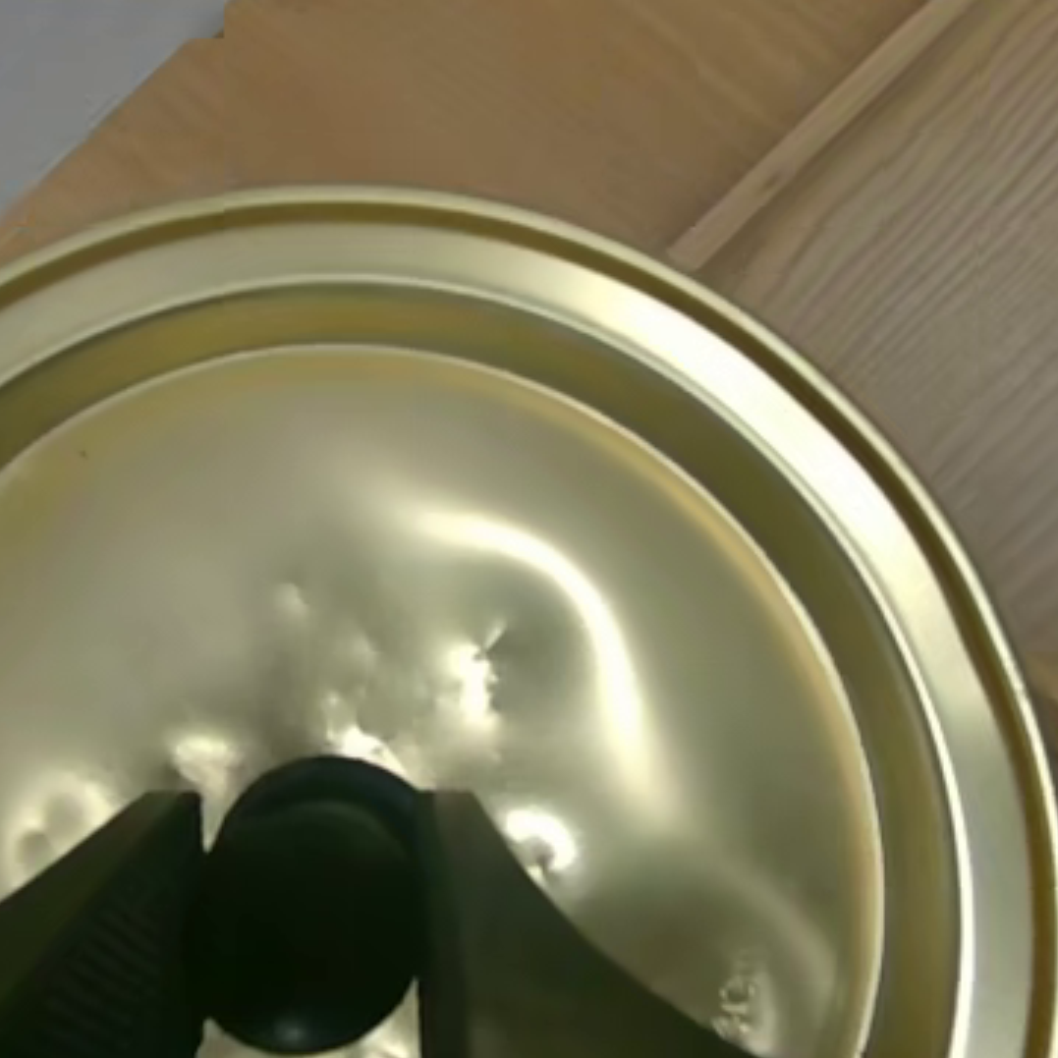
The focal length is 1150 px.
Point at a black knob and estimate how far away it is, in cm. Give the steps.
Location: (310, 906)
Edges: (305, 761), (305, 1053)
Size in the image = 1053 - 761 = 292 px
True size ~ 3.0 cm
Distance = focal length * true size / size in the image = 1150 * 3.0 / 292 = 11.8 cm
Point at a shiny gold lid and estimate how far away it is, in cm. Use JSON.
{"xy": [443, 529], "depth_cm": 14.8}
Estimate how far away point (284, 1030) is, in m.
0.115
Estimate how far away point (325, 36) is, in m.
0.307
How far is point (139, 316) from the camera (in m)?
0.145
